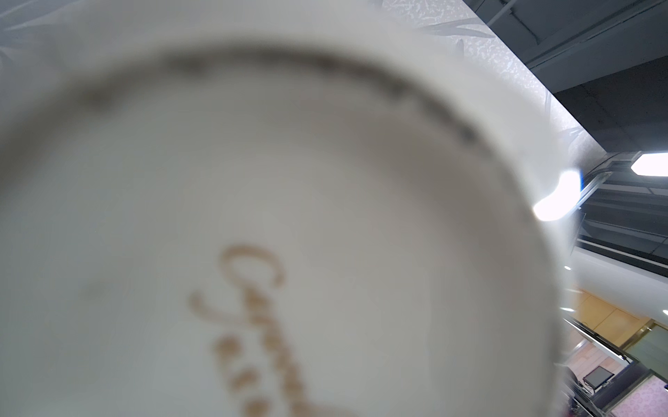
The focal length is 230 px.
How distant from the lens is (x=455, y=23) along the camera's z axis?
0.668 meters

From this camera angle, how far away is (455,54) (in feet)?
2.244

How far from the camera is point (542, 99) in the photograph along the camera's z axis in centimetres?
69.9

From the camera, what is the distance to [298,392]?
248mm

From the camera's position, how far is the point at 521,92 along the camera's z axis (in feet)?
2.288

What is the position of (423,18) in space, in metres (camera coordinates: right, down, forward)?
(0.260, -0.508, 0.671)

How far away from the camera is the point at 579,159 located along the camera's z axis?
731mm

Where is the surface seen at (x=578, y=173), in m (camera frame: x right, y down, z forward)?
(0.777, -0.102, 0.741)

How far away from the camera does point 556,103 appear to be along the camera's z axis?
2.296 feet

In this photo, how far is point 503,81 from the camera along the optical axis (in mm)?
696

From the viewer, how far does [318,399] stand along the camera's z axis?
60mm
